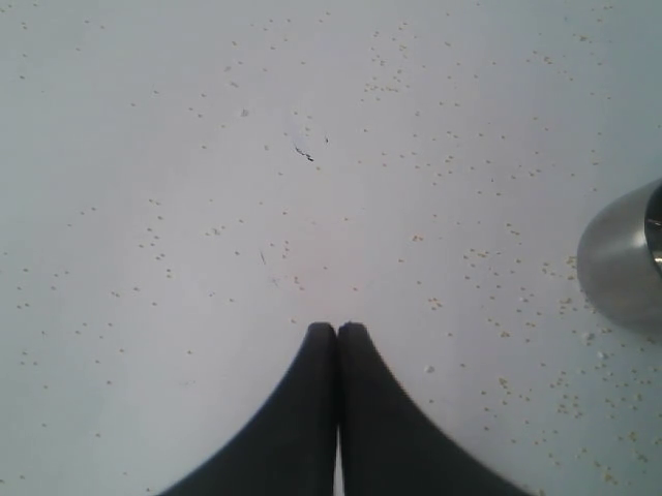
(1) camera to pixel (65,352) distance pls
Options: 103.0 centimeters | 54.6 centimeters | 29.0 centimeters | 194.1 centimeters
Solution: 29.0 centimeters
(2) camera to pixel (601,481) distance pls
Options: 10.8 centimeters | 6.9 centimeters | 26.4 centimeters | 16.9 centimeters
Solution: 26.4 centimeters
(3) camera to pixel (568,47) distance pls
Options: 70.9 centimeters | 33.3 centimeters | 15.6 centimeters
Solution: 33.3 centimeters
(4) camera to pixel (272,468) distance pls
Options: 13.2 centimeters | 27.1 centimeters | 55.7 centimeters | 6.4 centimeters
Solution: 6.4 centimeters
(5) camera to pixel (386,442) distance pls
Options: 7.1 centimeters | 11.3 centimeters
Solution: 7.1 centimeters
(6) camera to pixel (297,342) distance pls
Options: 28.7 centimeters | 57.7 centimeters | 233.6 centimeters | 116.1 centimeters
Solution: 28.7 centimeters
